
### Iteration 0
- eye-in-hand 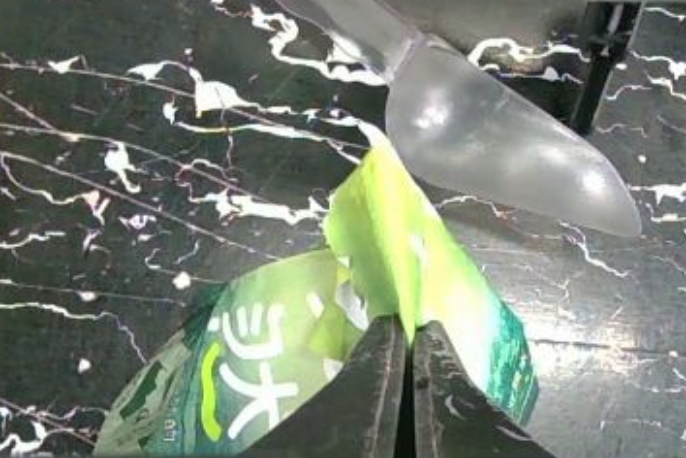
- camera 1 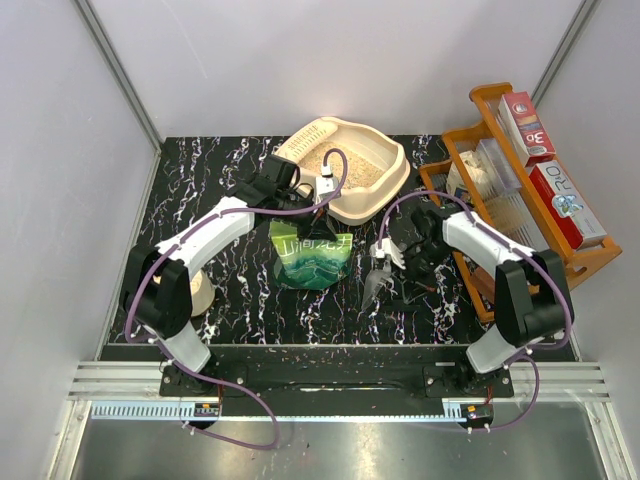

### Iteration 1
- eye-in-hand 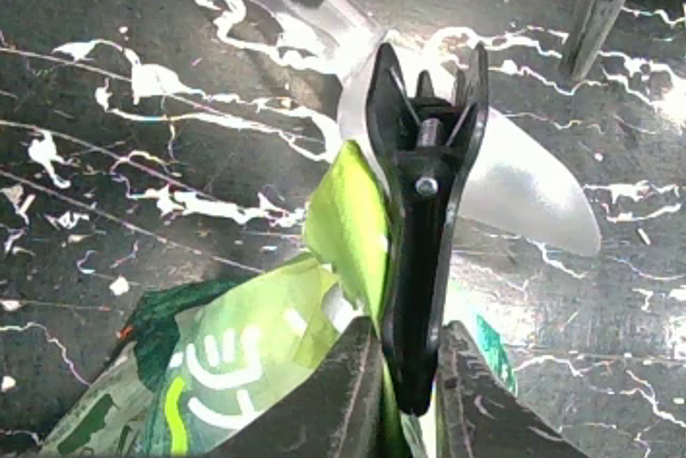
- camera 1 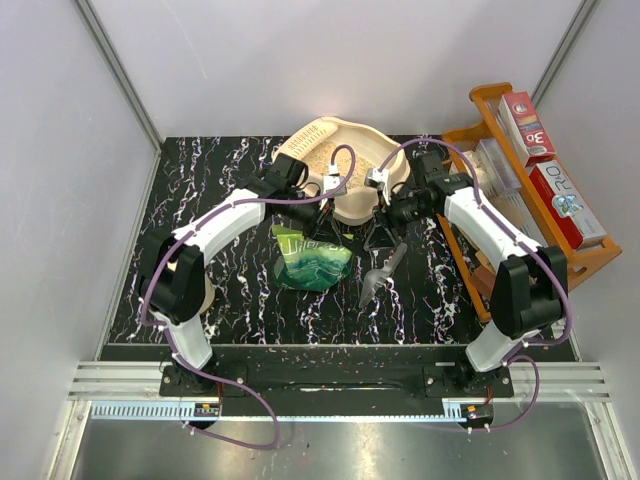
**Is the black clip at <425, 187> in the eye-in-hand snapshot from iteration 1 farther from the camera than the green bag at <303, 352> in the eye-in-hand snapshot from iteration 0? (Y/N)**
N

